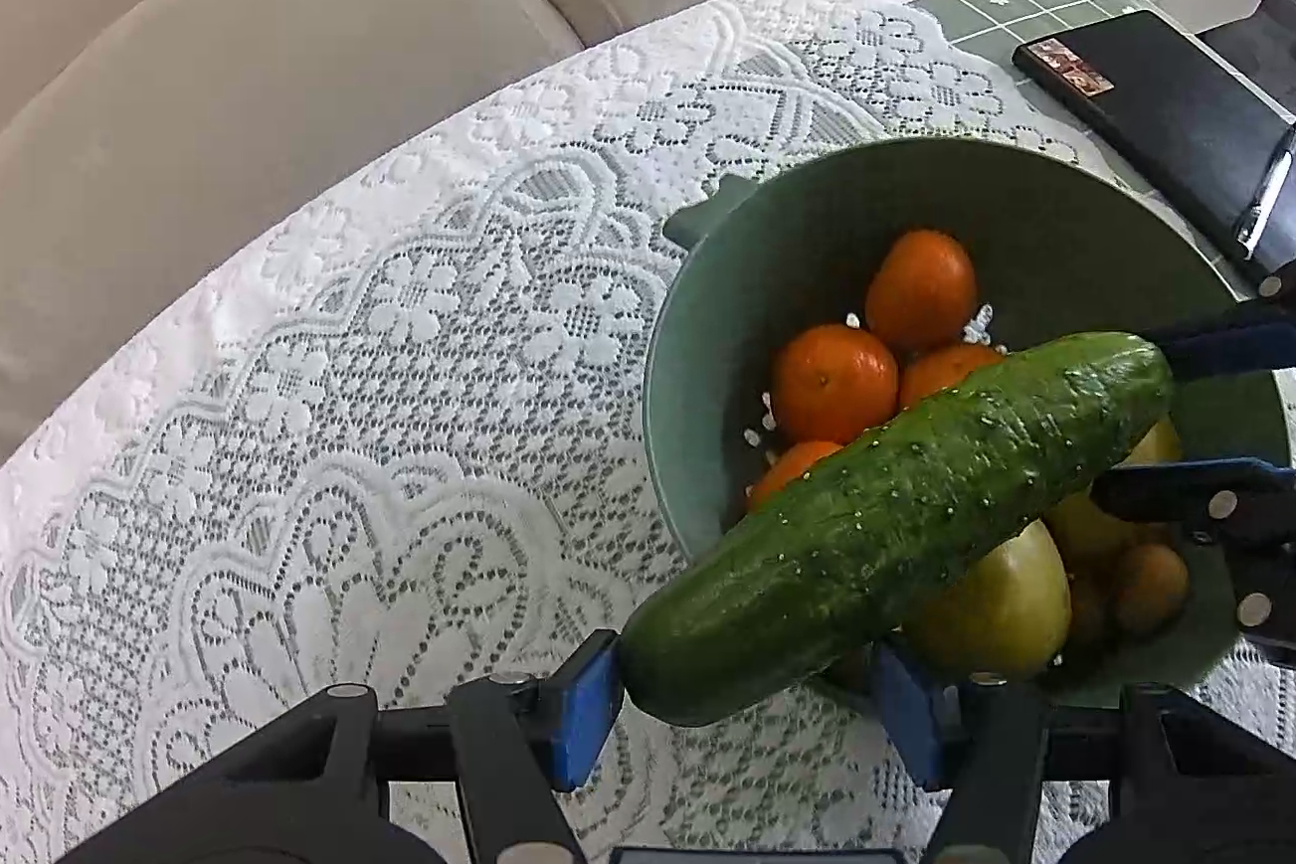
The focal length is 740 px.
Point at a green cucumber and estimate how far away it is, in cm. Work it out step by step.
Pixel: (887, 521)
Endpoints: (841, 451), (942, 587)
Size in the image = √((942 − 841)² + (587 − 451)²) = 169 px
True size ≈ 3.4 cm
Distance from the camera = focal length × true size ÷ size in the image = 740 × 3.4 ÷ 169 = 14.9 cm
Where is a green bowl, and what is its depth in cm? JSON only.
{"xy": [788, 253], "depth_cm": 24.2}
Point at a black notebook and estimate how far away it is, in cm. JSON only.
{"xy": [1130, 78], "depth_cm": 34.6}
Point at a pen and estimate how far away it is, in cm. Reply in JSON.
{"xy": [1251, 221], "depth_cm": 29.9}
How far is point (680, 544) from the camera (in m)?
0.18
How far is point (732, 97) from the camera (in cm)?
35.5
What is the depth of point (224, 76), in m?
0.41
